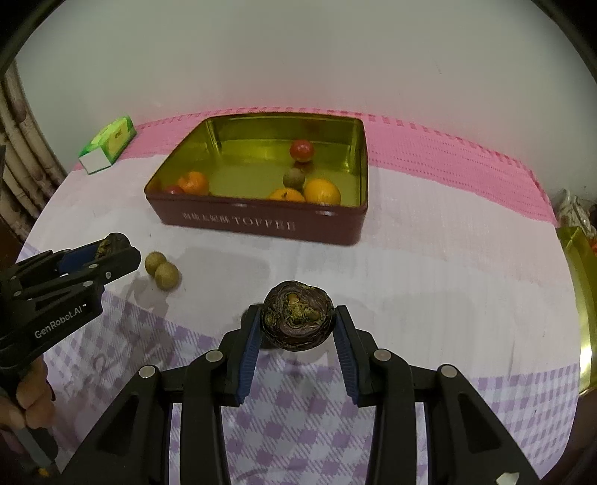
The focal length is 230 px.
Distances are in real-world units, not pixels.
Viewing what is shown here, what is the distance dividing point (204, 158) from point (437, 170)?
34.9cm

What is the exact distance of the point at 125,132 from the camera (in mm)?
371

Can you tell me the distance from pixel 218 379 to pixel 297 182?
0.21 metres

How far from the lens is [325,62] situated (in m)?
0.29

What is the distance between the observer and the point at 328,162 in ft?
0.93

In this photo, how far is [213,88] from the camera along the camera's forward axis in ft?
1.18

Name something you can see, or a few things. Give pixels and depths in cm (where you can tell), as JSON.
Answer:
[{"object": "gold tin lid", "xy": [582, 299]}, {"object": "green tissue box", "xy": [108, 144]}, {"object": "maroon toffee tin", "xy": [261, 224], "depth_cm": 21.1}]

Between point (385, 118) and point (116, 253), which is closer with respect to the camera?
point (116, 253)

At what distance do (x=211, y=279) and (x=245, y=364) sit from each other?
141mm

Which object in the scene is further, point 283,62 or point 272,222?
point 283,62

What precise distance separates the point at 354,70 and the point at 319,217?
0.31m

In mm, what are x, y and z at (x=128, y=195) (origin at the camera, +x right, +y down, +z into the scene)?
(-263, -91, 282)

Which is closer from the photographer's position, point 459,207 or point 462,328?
point 462,328

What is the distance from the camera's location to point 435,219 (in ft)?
0.75

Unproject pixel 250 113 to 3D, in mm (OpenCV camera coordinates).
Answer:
(-67, -202, 284)

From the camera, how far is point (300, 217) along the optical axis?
0.632ft

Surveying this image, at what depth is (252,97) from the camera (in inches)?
14.56

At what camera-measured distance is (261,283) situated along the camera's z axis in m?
0.20
